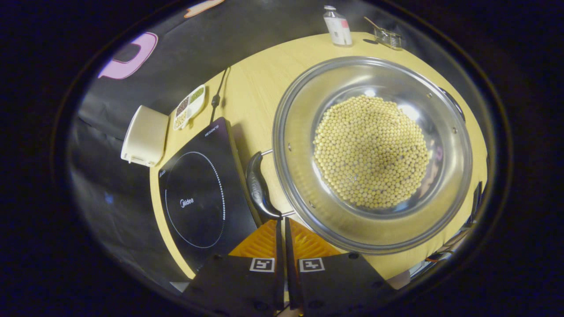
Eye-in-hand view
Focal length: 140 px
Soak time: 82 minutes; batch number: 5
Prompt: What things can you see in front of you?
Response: I can see a metal pan of pale round beans, a black cooktop, a small bottle, a white box-like object and a light wooden surface.

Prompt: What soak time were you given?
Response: 82 minutes

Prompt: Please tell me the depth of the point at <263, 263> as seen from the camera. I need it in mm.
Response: 60

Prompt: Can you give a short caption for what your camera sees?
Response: A gripper reaches toward a shiny metal pan of pale round beans beside a black cooktop.

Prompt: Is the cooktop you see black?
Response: Yes, it's black.

